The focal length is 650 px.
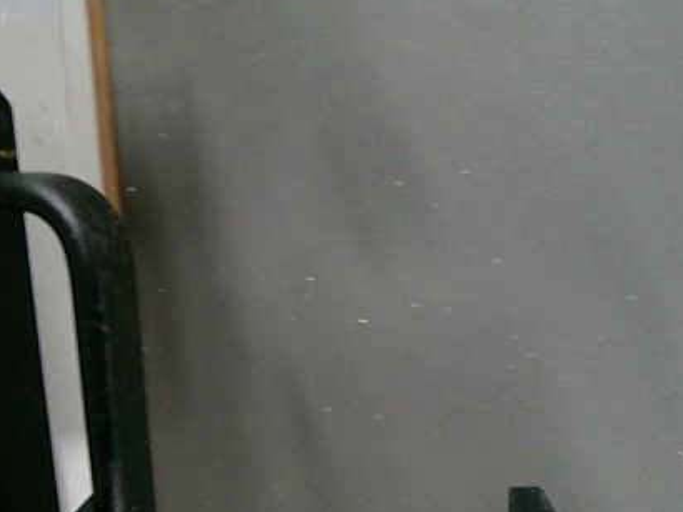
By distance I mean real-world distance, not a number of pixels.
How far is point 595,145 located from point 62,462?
211 millimetres

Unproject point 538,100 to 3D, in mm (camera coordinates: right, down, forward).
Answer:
(76, -60, 249)

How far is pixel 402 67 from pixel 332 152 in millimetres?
44

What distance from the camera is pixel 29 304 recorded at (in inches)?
6.12

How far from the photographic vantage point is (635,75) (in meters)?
0.239

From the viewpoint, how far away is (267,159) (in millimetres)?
280

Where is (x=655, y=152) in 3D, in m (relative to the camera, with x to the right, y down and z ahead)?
(0.119, -0.039, 0.241)

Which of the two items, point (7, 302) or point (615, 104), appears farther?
point (615, 104)

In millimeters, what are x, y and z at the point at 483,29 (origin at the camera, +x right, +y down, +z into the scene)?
(55, -87, 251)

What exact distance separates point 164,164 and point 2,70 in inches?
5.21

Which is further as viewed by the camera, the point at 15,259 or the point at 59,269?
the point at 59,269

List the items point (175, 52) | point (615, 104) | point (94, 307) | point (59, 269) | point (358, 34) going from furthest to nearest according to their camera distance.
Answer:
1. point (175, 52)
2. point (358, 34)
3. point (615, 104)
4. point (59, 269)
5. point (94, 307)

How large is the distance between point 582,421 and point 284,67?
19.1cm

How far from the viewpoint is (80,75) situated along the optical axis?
27.5cm

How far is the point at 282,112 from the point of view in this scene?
0.903 feet

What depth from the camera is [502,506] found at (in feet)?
0.894

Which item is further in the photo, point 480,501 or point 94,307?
point 480,501

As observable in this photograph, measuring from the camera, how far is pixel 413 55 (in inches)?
10.20

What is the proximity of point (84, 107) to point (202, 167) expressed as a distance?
0.053m

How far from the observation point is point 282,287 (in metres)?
0.285

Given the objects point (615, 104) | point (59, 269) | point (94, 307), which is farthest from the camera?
point (615, 104)

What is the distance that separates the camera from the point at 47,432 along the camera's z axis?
15.9 centimetres

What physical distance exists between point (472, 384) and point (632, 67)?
13.9 cm
